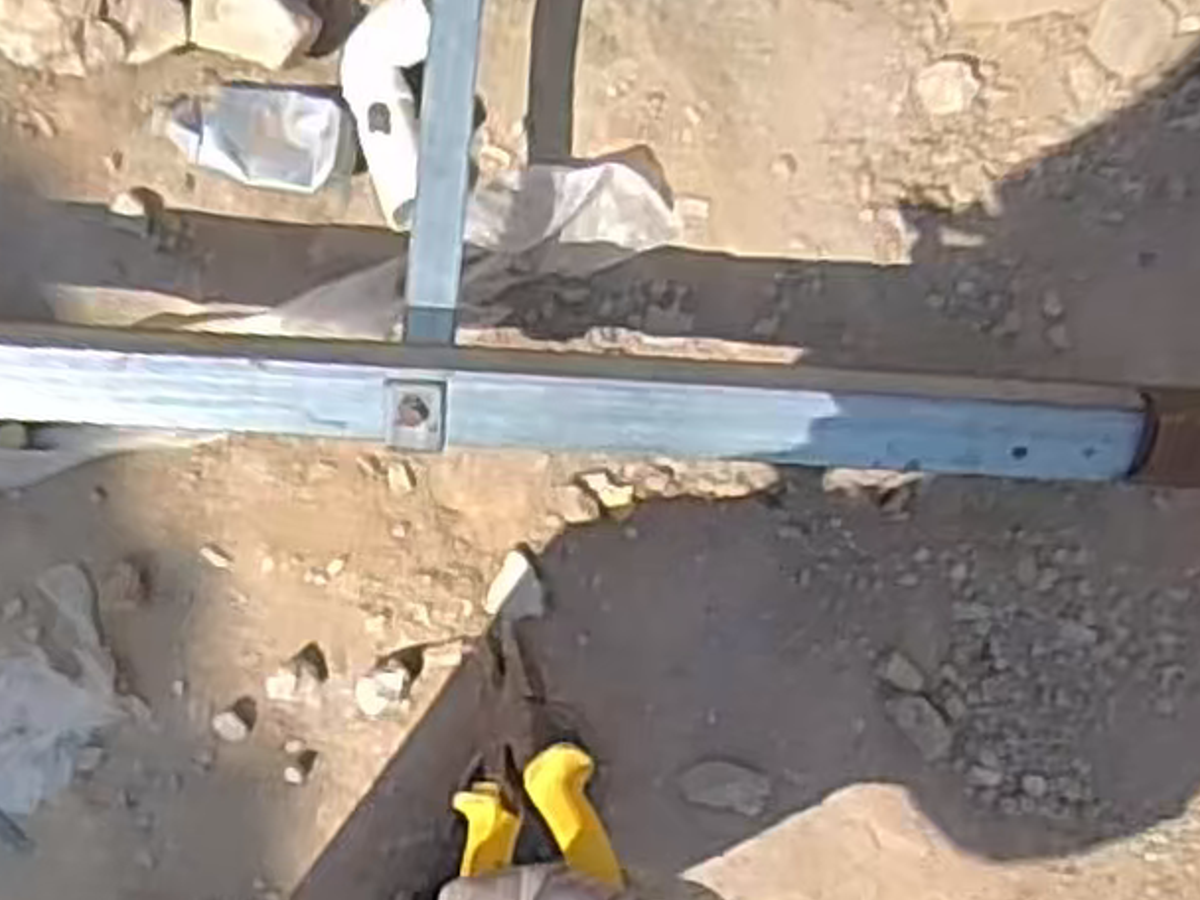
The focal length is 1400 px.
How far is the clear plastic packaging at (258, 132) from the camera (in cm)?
117.5
